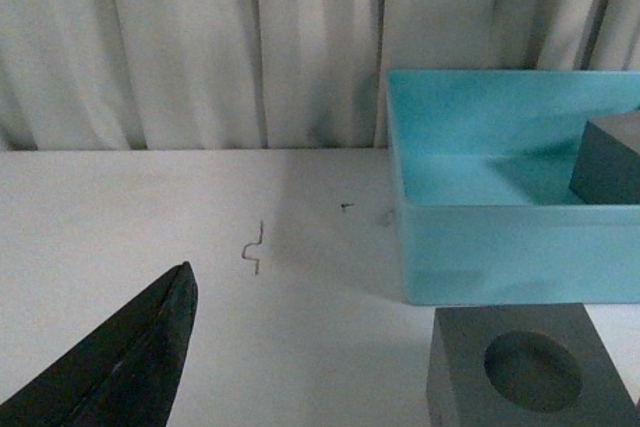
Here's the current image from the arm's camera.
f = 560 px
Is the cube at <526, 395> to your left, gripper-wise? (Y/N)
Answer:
N
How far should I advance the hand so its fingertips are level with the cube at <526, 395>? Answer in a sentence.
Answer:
Depth-wise, along the approach, the cube at <526, 395> lies in front of the fingers by 11.4 cm.
